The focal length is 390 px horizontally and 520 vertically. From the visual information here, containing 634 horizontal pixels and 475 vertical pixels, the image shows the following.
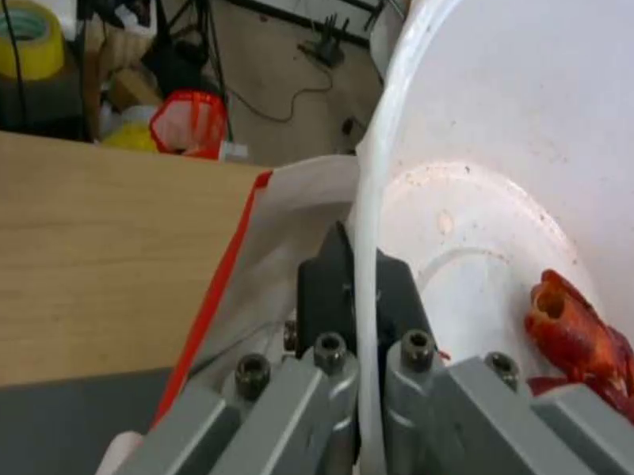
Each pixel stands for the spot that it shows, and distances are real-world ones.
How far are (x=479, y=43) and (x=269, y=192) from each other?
0.360ft

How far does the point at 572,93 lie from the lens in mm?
197

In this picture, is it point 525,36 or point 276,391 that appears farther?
point 525,36

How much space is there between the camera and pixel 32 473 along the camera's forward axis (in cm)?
30.4

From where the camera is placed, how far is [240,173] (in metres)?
0.60

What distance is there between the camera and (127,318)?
1.341ft

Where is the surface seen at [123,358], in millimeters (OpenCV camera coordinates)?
(-198, 93, 385)

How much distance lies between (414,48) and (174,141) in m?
1.41

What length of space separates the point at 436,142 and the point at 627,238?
0.11 m

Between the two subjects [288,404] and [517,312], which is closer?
[288,404]

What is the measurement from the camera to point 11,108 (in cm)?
64.2

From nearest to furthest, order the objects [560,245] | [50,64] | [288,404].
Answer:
[288,404] → [560,245] → [50,64]

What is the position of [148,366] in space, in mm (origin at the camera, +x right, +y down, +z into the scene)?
(-174, 100, 391)

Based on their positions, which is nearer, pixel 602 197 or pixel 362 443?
pixel 362 443

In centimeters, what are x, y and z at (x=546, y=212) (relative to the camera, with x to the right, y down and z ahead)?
(13.2, -1.1, 22.3)

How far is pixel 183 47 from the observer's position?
6.188 feet

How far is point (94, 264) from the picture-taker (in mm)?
424

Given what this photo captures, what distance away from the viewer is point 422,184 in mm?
204

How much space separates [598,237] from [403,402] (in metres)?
0.18

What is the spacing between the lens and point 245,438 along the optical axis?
0.243ft

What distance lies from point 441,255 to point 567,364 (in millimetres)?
68

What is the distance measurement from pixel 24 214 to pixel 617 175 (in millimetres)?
528

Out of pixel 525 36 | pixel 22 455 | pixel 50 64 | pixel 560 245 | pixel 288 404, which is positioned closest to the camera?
pixel 288 404
